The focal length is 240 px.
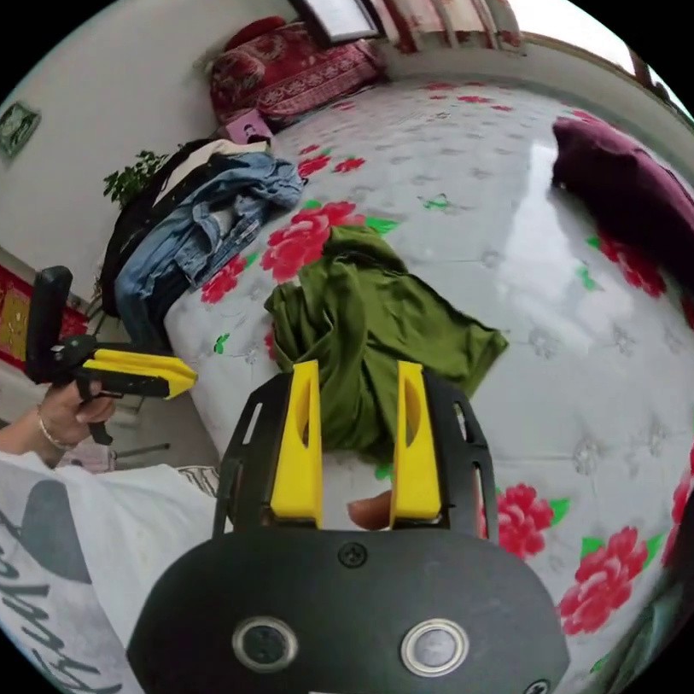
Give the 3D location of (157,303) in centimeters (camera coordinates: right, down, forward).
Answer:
(-47.3, -12.0, 48.9)

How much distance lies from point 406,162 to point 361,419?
51.1 centimetres

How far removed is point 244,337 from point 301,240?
0.633ft

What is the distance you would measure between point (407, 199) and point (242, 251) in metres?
0.332

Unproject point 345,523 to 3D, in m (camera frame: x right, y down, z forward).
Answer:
(-0.001, 0.164, 0.187)

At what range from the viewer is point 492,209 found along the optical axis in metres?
0.290

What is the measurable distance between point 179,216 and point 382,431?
698mm

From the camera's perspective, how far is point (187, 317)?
0.432m

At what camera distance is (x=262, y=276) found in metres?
0.386

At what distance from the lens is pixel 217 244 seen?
1.512 feet

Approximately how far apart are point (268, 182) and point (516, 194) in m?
0.465

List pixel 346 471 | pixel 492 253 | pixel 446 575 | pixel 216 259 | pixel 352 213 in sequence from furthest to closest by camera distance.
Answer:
1. pixel 216 259
2. pixel 352 213
3. pixel 492 253
4. pixel 346 471
5. pixel 446 575

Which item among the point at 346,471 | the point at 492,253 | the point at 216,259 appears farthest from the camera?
the point at 216,259

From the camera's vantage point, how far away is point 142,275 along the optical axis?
1.525ft

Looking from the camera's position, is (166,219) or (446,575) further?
(166,219)

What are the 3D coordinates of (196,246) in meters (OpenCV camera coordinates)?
(-0.343, -0.240, 0.468)

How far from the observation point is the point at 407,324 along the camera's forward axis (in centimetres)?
24.3

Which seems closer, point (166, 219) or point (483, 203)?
point (483, 203)

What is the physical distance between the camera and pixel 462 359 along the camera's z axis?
0.214 meters

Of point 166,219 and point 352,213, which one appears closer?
point 352,213

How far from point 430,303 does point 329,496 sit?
0.221m

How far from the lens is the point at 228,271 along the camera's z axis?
44.2 centimetres

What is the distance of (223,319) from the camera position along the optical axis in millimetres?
375
